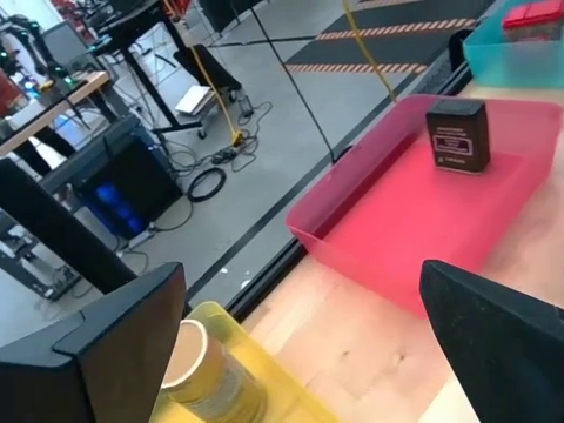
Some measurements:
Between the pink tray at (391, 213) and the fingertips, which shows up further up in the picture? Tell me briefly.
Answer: The pink tray at (391, 213) is further up in the picture.
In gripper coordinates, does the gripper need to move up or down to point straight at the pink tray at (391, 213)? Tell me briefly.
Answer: The gripper should go down.
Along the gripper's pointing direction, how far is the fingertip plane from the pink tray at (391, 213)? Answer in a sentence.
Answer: Depth-wise, along the approach, the pink tray at (391, 213) lies in front of the fingers by 13.2 in.
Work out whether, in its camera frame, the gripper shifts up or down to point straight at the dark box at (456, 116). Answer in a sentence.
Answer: The gripper, to aim squarely at the dark box at (456, 116), must move in the image up.
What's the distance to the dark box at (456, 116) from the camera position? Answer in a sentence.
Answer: Measured from the camera, the dark box at (456, 116) is 16.1 in away.
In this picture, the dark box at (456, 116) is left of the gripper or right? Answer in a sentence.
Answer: To center on the dark box at (456, 116), the arm must translate right.
